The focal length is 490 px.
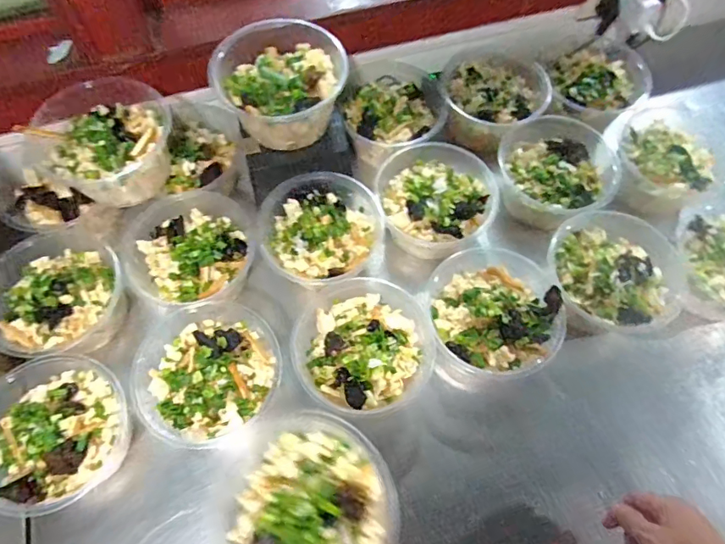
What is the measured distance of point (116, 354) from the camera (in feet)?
2.204

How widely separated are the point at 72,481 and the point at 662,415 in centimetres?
72.2

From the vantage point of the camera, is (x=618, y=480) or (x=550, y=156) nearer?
(x=618, y=480)

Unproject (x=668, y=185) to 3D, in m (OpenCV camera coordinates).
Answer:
(0.439, -0.123, 0.708)

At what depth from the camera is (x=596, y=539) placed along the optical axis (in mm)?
578

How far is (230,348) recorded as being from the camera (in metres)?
0.590

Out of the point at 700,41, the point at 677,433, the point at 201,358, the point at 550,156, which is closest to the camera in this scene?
the point at 201,358

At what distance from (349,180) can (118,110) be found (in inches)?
12.18

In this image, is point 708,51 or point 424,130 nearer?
point 424,130

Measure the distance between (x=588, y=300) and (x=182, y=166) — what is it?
579 millimetres

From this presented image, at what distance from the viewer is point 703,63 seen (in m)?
1.207

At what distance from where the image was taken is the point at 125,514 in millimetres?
602

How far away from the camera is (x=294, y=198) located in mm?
682

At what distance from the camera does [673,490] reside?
1.978 ft

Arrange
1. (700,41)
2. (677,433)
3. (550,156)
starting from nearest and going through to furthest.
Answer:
(677,433) < (550,156) < (700,41)

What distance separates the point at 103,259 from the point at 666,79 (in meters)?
1.406

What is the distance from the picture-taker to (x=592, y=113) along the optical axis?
77.6cm

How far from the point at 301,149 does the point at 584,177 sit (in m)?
0.408

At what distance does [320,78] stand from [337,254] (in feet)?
0.740

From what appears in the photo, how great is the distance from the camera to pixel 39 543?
22.19 inches

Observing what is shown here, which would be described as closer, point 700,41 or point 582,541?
point 582,541

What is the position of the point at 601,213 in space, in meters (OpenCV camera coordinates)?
(0.339, -0.082, 0.698)

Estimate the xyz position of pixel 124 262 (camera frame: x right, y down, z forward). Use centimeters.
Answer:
(-29.9, -1.2, 61.6)
